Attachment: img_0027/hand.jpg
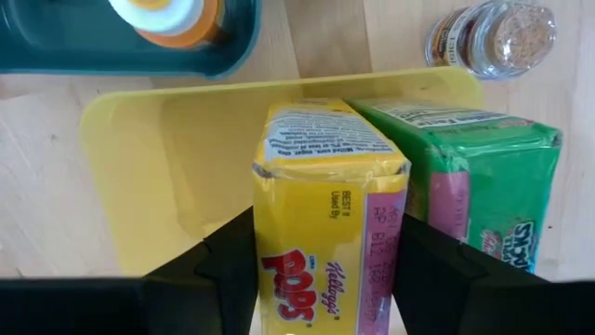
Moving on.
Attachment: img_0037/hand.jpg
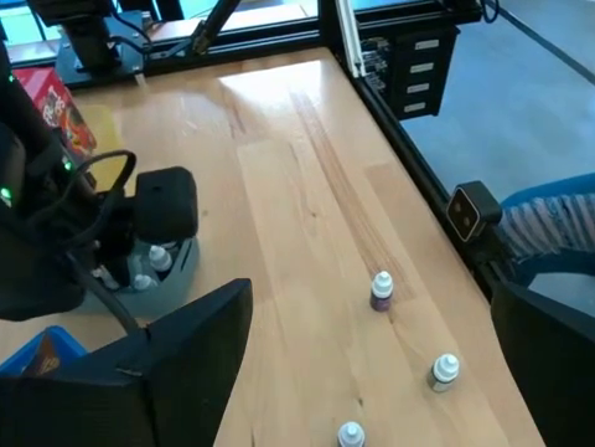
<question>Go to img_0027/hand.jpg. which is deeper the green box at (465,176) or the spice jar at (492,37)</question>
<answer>spice jar</answer>
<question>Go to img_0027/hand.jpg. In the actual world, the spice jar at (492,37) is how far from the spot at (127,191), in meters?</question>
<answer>0.237</answer>
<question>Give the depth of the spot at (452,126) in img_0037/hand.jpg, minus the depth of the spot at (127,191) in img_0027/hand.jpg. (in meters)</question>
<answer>1.563</answer>
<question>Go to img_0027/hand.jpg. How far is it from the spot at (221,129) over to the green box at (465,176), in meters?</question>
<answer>0.154</answer>
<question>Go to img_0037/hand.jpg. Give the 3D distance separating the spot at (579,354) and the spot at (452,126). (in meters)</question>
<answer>1.886</answer>
